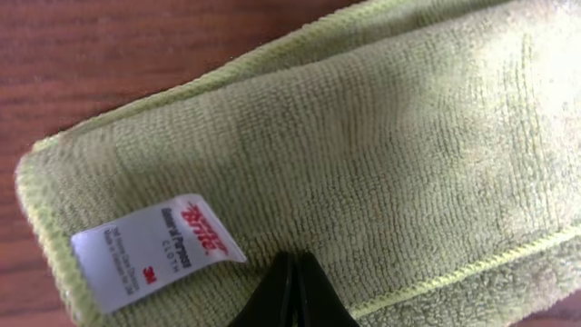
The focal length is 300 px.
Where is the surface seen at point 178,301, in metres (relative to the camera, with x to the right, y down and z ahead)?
(-0.034, 0.041, 0.087)

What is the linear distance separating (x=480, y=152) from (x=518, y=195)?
2.0cm

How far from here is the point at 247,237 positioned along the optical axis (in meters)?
0.088

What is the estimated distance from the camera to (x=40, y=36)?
0.091 metres

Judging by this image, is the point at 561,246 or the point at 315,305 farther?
the point at 561,246

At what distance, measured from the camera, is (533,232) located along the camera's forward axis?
9.9 centimetres

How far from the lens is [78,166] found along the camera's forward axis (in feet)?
0.271

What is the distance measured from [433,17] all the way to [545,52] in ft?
0.128

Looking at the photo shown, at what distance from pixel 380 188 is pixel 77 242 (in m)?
0.090

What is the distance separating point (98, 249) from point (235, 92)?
60mm

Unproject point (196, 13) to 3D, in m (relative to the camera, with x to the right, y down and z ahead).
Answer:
(-0.032, -0.050, 0.097)

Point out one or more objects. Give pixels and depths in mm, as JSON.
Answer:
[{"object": "white tag", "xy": [155, 250], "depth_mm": 85}]

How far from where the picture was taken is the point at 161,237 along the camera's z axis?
8.5cm

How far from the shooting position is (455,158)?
0.094 m

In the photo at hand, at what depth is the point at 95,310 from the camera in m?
0.083

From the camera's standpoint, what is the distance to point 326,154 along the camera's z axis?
8.9 centimetres
